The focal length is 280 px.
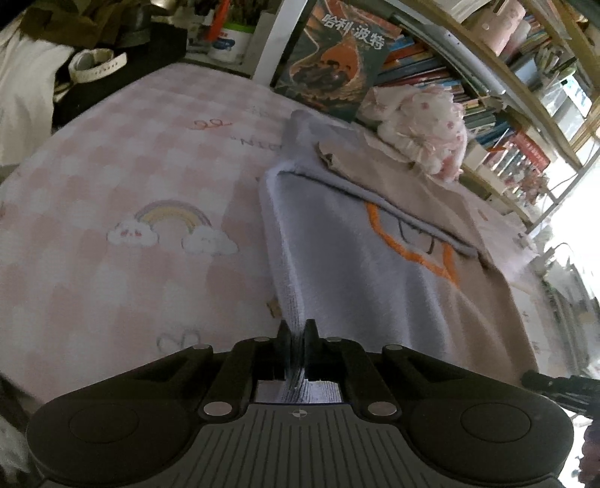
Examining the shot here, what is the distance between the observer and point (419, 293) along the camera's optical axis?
0.24 metres

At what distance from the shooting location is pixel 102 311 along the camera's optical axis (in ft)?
0.47

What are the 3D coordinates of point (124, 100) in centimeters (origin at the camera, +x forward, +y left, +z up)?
(28.4, 24.3, 21.8)

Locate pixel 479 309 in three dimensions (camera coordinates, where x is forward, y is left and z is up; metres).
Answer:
(0.289, -0.218, -0.061)

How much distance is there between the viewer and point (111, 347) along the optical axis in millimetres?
136

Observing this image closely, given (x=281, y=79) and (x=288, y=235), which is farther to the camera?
(x=281, y=79)

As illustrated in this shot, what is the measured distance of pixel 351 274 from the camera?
0.22 metres

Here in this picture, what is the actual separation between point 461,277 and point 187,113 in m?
0.41

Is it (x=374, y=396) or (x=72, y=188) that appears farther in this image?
(x=72, y=188)

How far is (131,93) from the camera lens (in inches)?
11.80

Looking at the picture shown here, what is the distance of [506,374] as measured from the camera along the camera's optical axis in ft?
0.74

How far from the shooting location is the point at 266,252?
0.750ft

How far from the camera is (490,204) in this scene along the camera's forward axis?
667mm

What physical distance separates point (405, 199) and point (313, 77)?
11.83 inches

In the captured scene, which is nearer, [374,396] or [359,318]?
[374,396]

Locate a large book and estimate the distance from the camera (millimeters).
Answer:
[338,60], 423 millimeters

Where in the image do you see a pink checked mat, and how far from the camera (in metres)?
[113,180], 0.205 metres

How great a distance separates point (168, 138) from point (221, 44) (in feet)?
1.25

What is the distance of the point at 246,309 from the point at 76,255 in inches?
5.28
